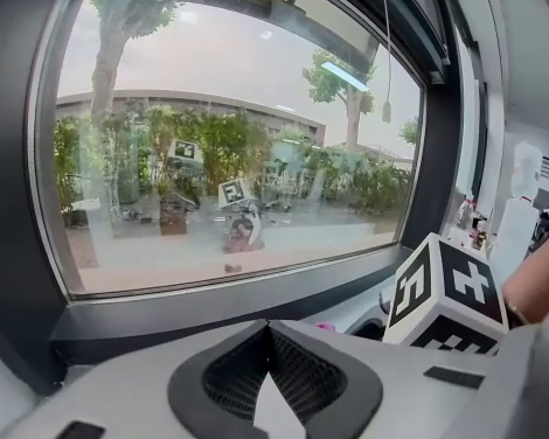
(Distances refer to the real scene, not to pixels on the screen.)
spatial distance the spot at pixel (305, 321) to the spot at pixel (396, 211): 47 cm.
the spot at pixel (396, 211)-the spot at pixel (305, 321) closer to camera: The spot at pixel (305, 321).
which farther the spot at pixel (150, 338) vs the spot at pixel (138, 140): The spot at pixel (138, 140).
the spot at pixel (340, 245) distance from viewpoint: 41 cm.
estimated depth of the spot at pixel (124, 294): 19 cm.
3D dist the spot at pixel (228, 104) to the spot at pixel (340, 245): 37 cm.
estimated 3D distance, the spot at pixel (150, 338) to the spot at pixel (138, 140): 23 cm.
